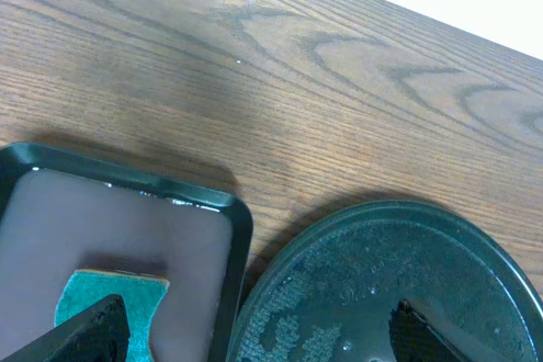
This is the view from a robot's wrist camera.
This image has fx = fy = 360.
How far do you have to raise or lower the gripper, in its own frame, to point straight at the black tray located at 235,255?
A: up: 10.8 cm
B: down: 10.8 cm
B
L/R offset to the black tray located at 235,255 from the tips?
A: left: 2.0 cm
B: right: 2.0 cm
A
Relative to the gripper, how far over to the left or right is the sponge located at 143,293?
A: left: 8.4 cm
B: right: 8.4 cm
A
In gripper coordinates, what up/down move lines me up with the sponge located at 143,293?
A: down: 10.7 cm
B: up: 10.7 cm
A
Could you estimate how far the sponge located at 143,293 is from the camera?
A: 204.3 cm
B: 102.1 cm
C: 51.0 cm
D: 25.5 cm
D
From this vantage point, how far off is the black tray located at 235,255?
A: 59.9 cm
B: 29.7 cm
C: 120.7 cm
B
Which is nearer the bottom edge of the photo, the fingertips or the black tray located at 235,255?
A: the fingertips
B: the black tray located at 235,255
A
